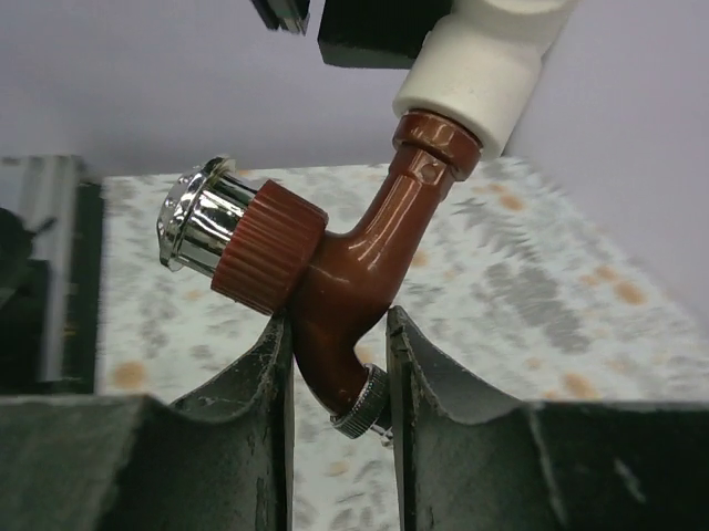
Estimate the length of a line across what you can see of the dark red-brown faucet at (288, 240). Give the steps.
Physical size ≈ 7.3 cm
Edge pixels: (167, 200), (402, 278)
Size in the image = sqrt((402 - 167)^2 + (278 - 200)^2) = 248 px
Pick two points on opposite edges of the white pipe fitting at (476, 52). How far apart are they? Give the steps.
Physical size ≈ 3.8 cm
Edge pixels: (433, 30), (535, 82)
Size in the image = sqrt((535 - 433)^2 + (82 - 30)^2) = 114 px
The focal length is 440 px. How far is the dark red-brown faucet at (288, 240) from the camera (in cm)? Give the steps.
Distance = focal length * physical size / size in the image = 440 * 7.3 / 248 = 13.0 cm
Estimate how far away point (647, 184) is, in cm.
61.5
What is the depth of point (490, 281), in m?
0.571
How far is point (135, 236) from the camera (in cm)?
50.6
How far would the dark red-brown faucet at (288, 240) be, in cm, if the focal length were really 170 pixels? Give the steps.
Distance = focal length * physical size / size in the image = 170 * 7.3 / 248 = 5.0 cm
